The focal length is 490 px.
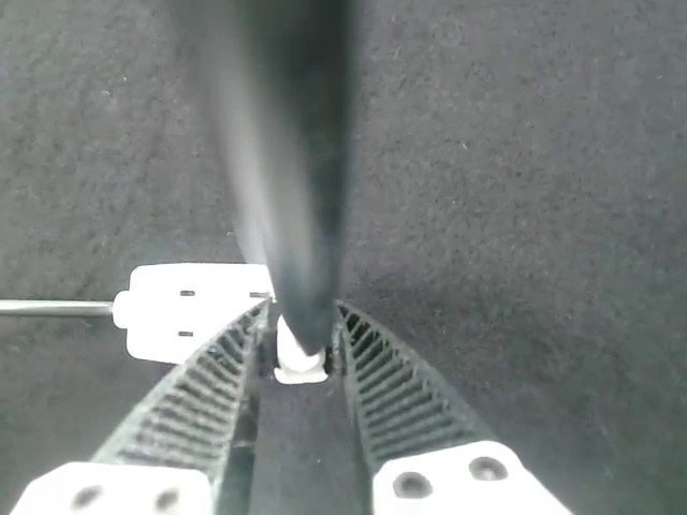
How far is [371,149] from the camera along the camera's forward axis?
0.515ft

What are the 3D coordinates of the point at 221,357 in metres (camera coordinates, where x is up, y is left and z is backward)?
(-0.023, 0.025, -0.104)

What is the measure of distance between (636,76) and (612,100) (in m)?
0.011

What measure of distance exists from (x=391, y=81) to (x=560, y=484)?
135 mm

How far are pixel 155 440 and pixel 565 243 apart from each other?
12.7 centimetres

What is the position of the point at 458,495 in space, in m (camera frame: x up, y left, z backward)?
(-0.036, -0.018, -0.073)

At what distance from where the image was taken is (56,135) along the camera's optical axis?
165mm

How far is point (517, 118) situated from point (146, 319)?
131 millimetres

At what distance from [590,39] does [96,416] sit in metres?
0.199

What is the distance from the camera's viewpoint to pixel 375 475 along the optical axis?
77mm

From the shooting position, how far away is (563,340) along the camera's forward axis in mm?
149

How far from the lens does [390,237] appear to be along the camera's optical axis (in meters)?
0.155

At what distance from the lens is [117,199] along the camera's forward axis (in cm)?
16.2

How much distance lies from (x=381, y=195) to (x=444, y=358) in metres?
0.055

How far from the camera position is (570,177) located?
153 mm

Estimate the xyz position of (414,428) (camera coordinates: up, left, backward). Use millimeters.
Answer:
(-32, -14, -88)

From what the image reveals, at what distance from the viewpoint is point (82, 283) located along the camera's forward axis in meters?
0.160

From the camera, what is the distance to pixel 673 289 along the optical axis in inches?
5.82
